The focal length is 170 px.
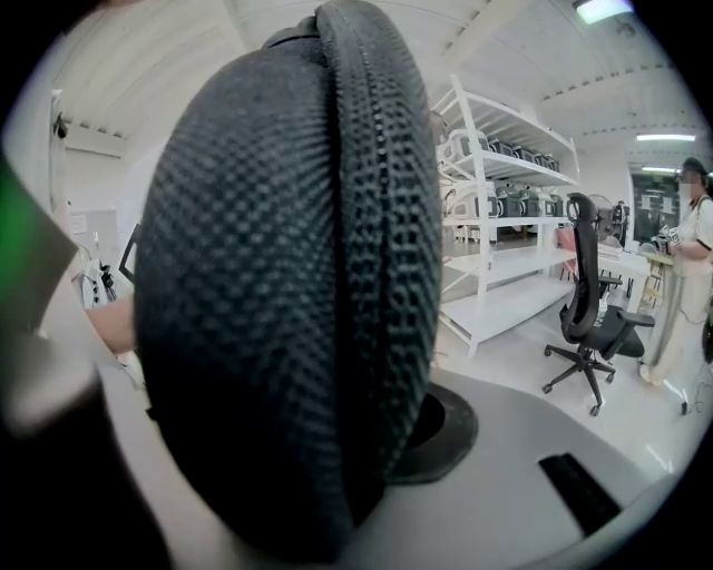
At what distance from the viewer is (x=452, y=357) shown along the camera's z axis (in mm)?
1154

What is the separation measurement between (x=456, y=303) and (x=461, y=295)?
13.5 cm

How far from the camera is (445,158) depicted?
3.227 ft

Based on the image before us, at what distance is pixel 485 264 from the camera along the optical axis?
0.91m

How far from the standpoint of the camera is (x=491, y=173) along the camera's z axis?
1110 mm

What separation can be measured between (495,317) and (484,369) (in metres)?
0.49

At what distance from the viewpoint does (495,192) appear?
39.36 inches

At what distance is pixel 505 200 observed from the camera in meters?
0.97

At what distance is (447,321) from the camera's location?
4.915 feet

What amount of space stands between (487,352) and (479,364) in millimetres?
153

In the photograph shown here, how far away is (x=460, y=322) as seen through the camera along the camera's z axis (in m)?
1.34

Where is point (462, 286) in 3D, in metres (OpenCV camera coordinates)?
(1.180, 0.073, 1.683)

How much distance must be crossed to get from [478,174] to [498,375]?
1.35 meters

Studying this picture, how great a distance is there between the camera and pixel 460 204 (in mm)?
1051

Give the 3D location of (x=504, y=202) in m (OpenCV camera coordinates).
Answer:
(1.140, -0.605, 0.978)

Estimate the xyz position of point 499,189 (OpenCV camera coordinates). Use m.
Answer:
(1.131, -0.716, 0.990)
